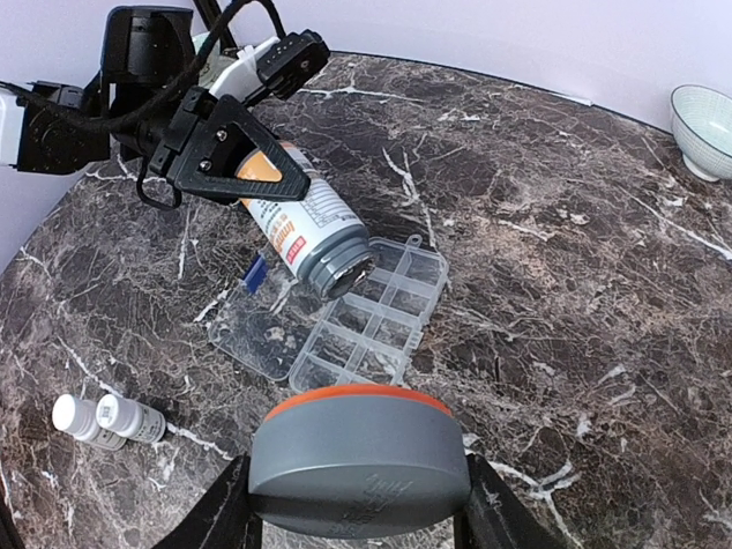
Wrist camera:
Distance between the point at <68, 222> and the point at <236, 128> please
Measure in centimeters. around 40.9 centimeters
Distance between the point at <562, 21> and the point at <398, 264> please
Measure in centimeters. around 32.4 centimeters
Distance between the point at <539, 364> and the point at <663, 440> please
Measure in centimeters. around 10.3 centimeters
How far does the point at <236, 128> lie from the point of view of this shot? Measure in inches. around 8.8 inches
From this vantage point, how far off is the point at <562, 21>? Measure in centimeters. around 32.9 centimeters
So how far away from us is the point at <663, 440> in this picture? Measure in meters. around 0.189 meters
